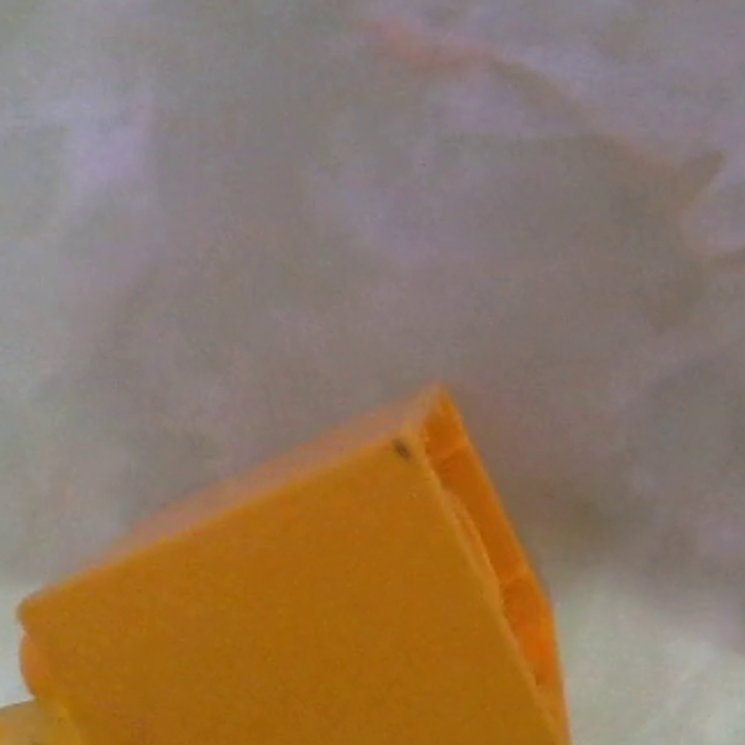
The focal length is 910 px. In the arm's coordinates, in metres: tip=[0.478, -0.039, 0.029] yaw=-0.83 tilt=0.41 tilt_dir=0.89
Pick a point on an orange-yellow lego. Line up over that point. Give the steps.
Orange-yellow lego: at (293, 649)
Spot straight below the gripper: (435, 688)
Error right in the image ≈ -0.012 m
Error up in the image ≈ 0.009 m
Image right, in the arm's axes = (cos(yaw), sin(yaw)) = (cos(-0.83), sin(-0.83)) = (0.675, -0.738)
Image up, in the arm's axes = (-sin(yaw), cos(yaw)) = (0.738, 0.675)
Move = error right × image right + error up × image up = -0.012 × (0.675, -0.738) + 0.009 × (0.738, 0.675) = (-0.001, 0.015) m
Goal = tip + move = (0.478, -0.039) + (-0.001, 0.015) = (0.477, -0.024) m
Length of the move = √((-0.001)² + 0.015²) = 0.015 m
Lined up already (within 0.02 m)? 0.015 < 0.02, so yes
